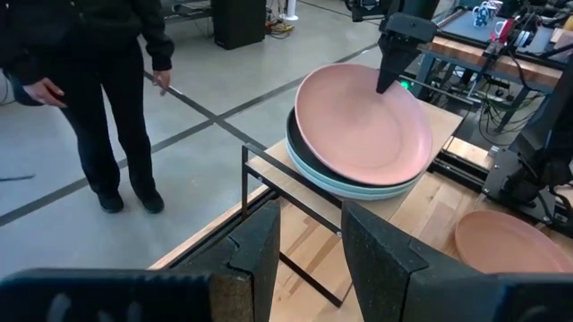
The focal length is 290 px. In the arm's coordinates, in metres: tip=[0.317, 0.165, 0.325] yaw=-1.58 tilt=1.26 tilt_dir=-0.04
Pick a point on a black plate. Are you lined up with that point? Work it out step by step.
Black plate: pixel (301, 148)
Where the gripper would land if lowered vertically: below the picture
Error right in the picture ≈ 0.018 m
Error up in the picture ≈ 0.232 m
Picture right, in the arm's axes = (cos(yaw), sin(yaw)) = (cos(-1.58), sin(-1.58)) = (-0.009, -1.000)
Picture up, in the arm's axes = (-sin(yaw), cos(yaw)) = (1.000, -0.009)
Move = error right · picture right + error up · picture up = 0.018 · (-0.009, -1.000) + 0.232 · (1.000, -0.009) = (0.232, -0.020) m
Target = tip + move = (0.317, 0.165) + (0.232, -0.020) = (0.549, 0.145) m
Distance to move = √(0.232² + (-0.020)²) = 0.233 m
Lined up (within 0.02 m)? 0.233 ≥ 0.02, so no
